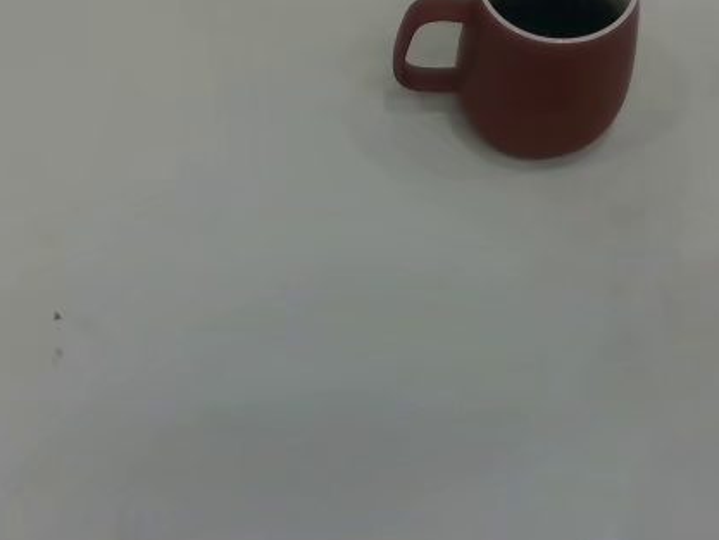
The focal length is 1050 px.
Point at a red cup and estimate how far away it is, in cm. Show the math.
Position in the image: (540, 95)
Edges: (393, 58), (633, 58)
Apparent span = 633 − 393 = 240 px
True span ≈ 12.3 cm
Distance = focal length × true span / apparent span = 1050 × 12.3 / 240 = 53.8 cm
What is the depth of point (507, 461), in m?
0.49
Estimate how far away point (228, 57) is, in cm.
60.0
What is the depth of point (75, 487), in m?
0.49
